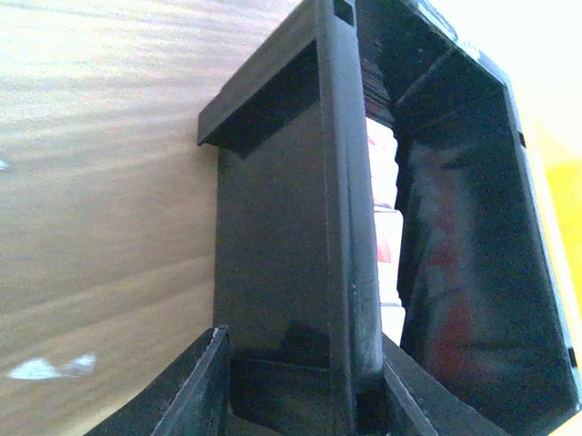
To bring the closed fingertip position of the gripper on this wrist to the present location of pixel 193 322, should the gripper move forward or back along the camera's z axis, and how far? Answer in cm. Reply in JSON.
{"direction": "forward", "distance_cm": 3.0}

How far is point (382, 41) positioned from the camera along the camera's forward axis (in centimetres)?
13.4

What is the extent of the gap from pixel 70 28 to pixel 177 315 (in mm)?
106

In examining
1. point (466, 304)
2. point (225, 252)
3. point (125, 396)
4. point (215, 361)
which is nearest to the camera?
point (215, 361)

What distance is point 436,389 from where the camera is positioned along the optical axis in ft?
0.204

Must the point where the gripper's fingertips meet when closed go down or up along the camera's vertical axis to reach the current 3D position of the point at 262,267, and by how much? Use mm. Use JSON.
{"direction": "up", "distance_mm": 20}

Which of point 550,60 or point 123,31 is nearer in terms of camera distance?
point 123,31

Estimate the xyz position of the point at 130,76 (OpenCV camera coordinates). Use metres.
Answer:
(-0.059, -0.054, 0.132)

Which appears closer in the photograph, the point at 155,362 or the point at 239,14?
the point at 155,362

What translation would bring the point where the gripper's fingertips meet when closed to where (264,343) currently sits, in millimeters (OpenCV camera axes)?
(-8, 0, 6)

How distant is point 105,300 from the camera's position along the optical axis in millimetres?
110

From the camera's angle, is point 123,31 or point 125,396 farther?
point 123,31

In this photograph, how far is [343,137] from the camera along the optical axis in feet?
0.255

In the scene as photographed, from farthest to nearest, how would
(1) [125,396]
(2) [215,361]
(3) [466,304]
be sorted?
(3) [466,304], (1) [125,396], (2) [215,361]

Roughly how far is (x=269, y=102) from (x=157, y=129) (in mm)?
48

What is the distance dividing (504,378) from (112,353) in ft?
0.487

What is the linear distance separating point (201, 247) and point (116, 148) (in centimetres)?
4.5

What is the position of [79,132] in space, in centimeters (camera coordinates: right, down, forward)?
(-6.9, -3.0, 11.6)

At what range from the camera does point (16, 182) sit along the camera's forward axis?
10.3 cm

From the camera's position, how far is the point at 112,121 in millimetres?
124

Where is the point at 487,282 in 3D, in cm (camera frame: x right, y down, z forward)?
(8.8, 2.7, 15.8)

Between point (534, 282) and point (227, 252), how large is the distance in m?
0.124

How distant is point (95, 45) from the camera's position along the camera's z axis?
0.126 meters

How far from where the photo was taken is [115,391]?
106 millimetres

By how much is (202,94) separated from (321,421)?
5.08 inches

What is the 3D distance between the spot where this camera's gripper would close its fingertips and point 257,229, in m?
0.039

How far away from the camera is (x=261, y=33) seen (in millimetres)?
181
